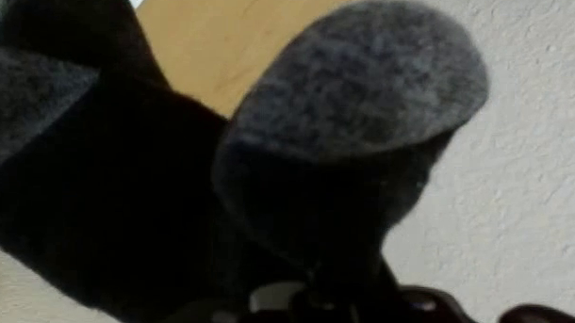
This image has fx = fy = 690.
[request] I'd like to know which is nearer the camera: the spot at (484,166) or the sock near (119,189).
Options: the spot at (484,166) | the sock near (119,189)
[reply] the sock near (119,189)
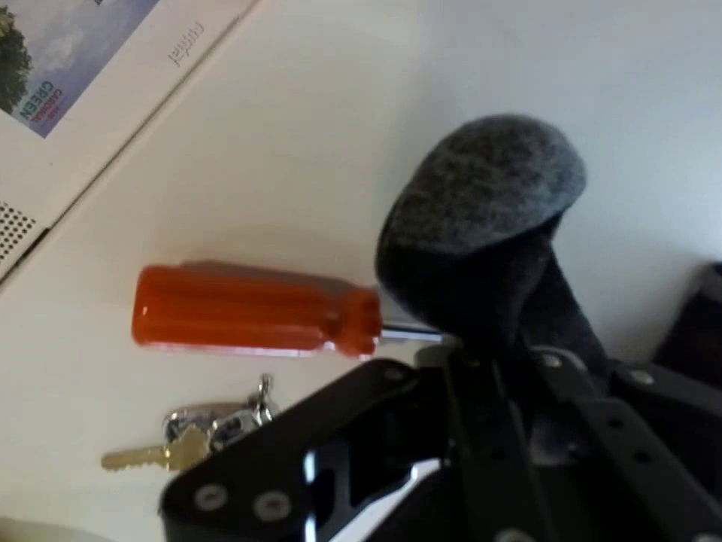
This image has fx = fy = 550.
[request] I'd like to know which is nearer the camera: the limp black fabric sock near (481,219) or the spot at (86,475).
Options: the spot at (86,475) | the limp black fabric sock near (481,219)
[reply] the limp black fabric sock near (481,219)
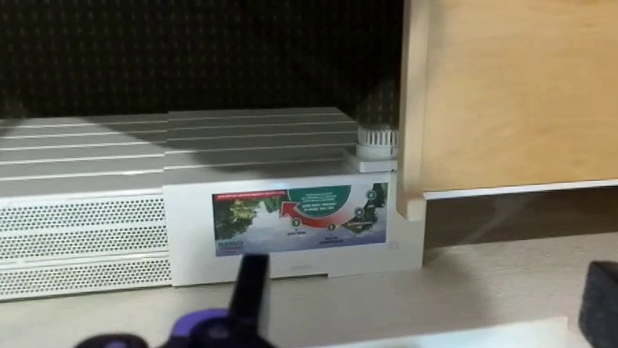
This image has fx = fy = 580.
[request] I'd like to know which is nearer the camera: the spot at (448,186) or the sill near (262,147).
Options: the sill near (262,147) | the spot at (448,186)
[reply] the spot at (448,186)
